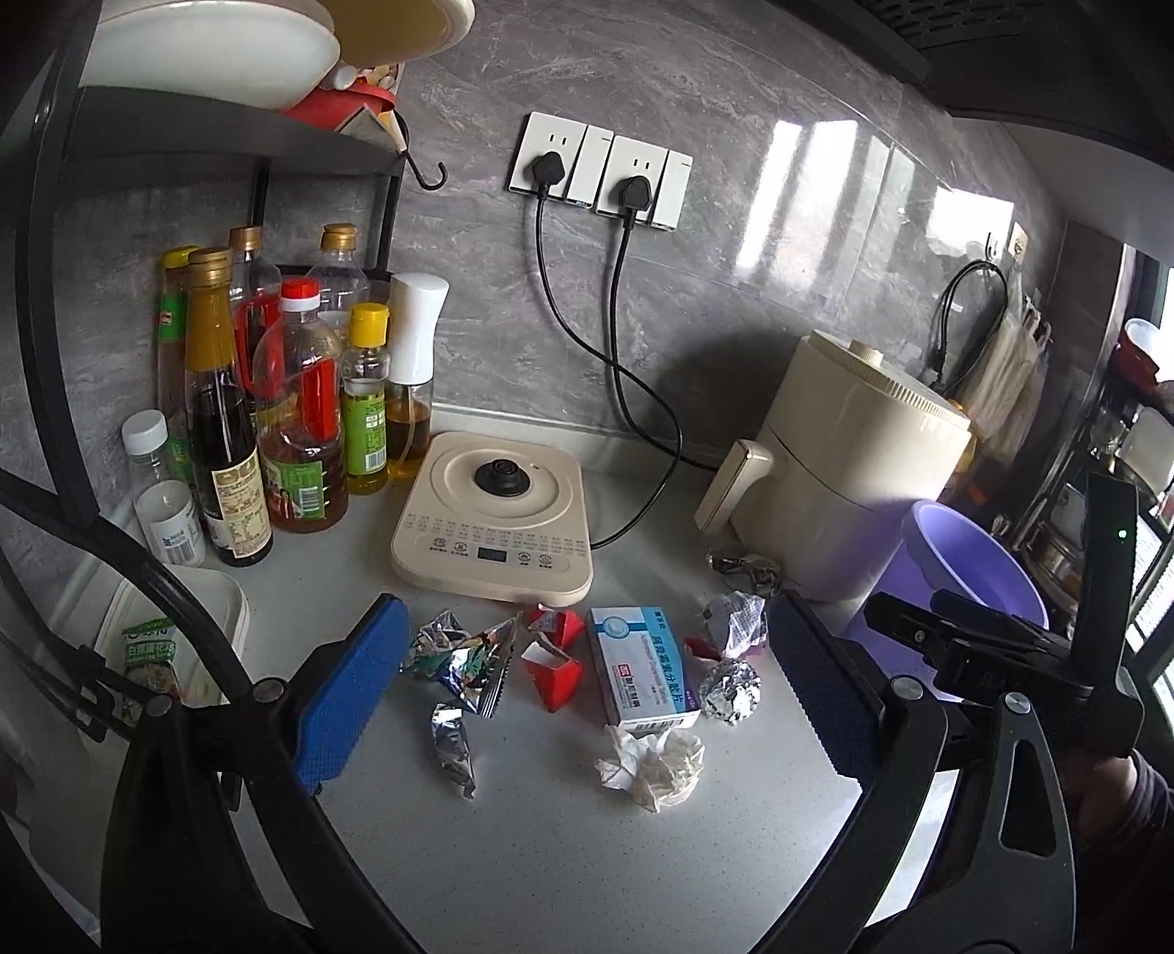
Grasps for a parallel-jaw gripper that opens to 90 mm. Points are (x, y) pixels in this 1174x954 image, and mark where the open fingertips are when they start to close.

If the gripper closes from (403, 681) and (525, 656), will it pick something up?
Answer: No

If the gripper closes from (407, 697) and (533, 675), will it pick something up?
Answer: No

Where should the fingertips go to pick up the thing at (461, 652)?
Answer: [[450, 643], [519, 724]]

